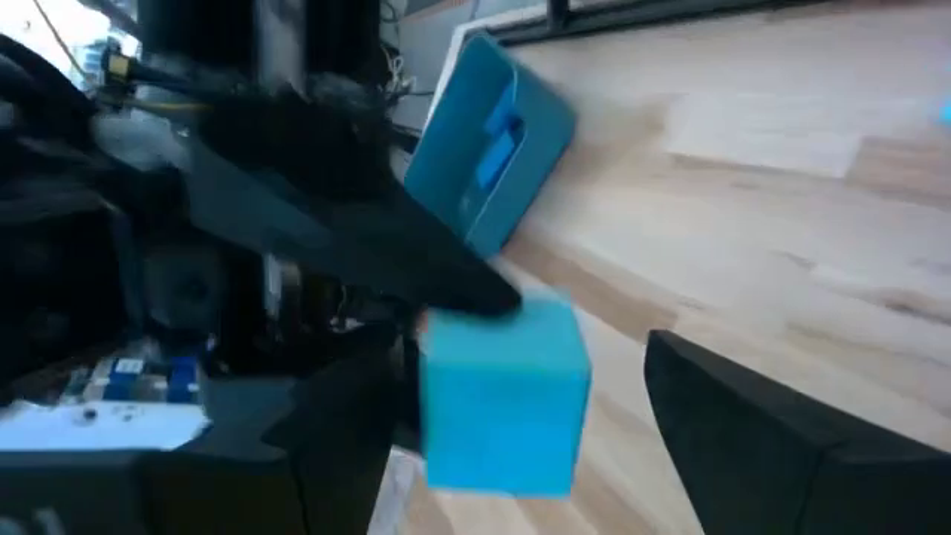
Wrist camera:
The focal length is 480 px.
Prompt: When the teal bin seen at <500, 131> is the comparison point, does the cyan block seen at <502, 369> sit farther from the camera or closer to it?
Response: Closer

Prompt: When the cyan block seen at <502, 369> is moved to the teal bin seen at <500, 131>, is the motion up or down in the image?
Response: Up

